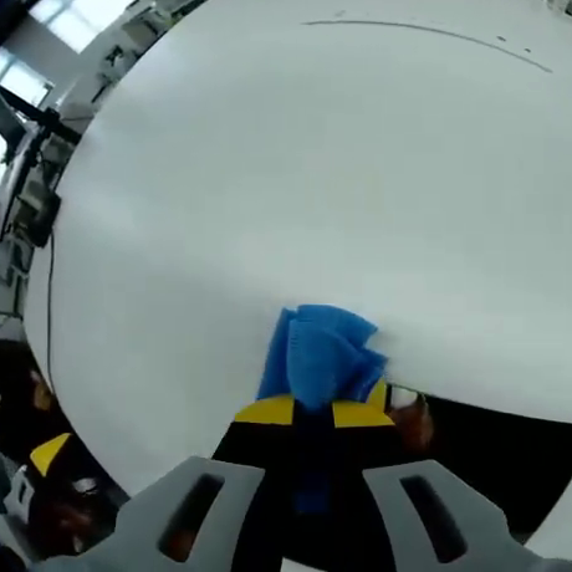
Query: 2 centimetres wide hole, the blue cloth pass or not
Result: No.
